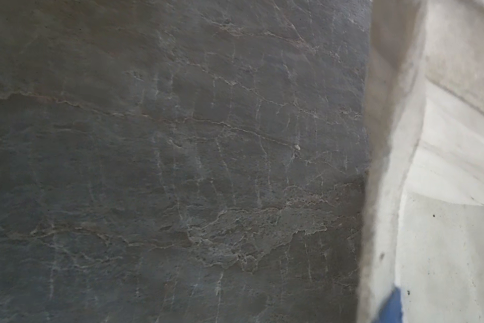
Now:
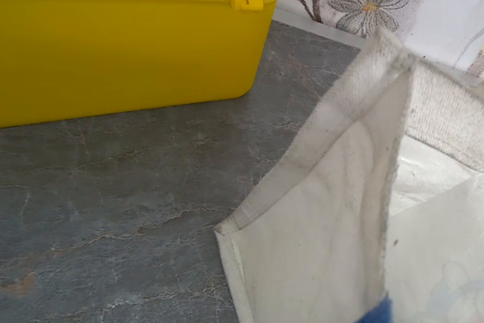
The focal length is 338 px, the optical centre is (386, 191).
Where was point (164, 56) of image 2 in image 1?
out of view
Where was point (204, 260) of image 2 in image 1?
[44, 194]
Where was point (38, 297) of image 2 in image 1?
out of view
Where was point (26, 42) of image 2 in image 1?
out of view
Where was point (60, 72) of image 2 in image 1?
out of view
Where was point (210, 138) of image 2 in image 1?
out of view
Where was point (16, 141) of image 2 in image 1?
out of view
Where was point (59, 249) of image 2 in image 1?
out of view
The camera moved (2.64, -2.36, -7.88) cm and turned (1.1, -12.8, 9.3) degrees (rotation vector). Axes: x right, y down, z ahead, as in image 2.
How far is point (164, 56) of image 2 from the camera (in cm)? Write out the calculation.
Same point in image 1: out of view, so can't triangulate
Estimated depth ≈ 22.3 cm
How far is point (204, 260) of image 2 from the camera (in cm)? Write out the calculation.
Same point in image 1: (44, 194)
Lens distortion: small
Without the rotation = (44, 194) rotated by (-1.1, 12.8, -9.3) degrees = (174, 240)
Disparity in x = 174 − 204 = -30 px
Pixels from centre = 174 − 386 = -212 px
Depth = (focal length × move right − pixels from centre × move ahead) ÷ disparity = (338 × 2.64 − (-212) × (-7.88)) ÷ (-30) = (892.32 − 1670.56) ÷ (-30) = -778.24 ÷ (-30) = 25.9 cm
